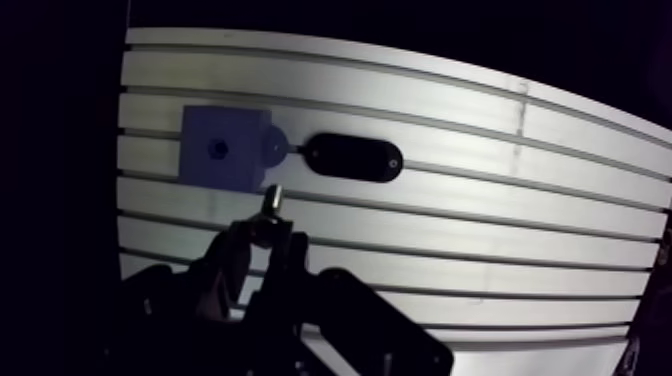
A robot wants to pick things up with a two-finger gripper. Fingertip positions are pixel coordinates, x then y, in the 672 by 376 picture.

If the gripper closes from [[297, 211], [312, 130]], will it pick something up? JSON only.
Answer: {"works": false, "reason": "slips"}

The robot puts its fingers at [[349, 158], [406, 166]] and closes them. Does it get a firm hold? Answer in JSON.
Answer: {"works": false, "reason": "finger_hits_object"}

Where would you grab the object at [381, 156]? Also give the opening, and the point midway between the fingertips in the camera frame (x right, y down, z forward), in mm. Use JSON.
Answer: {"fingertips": [[347, 182], [363, 129]], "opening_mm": 59, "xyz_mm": [25, -45, 408]}

